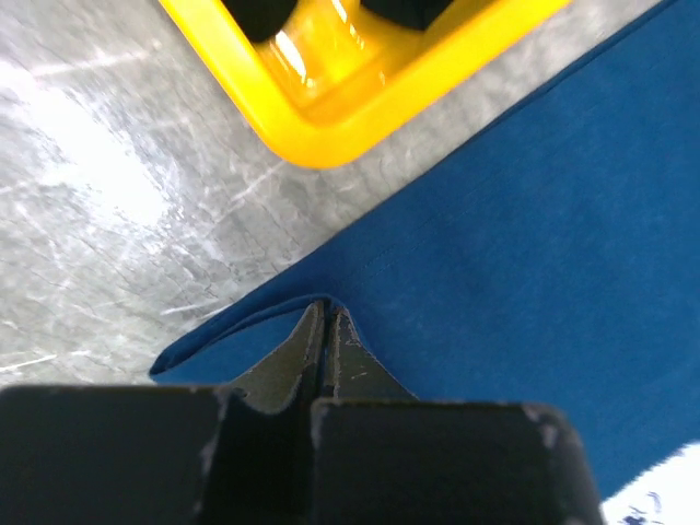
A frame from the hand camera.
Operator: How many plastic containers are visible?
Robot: There is one plastic container visible.
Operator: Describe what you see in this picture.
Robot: A black gripper at the bottom of the view is pinching a fold near the edge of a dark blue cloth. The cloth lies on a scuffed, shiny grey surface, and a yellow-orange plastic container with dark items inside sits at the top. A bit of something white with dark markings shows in the bottom right corner.
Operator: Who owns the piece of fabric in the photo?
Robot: I can't tell who owns the fabric from this photo.
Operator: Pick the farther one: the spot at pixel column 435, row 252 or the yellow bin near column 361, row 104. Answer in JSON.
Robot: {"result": "spot at pixel column 435, row 252"}
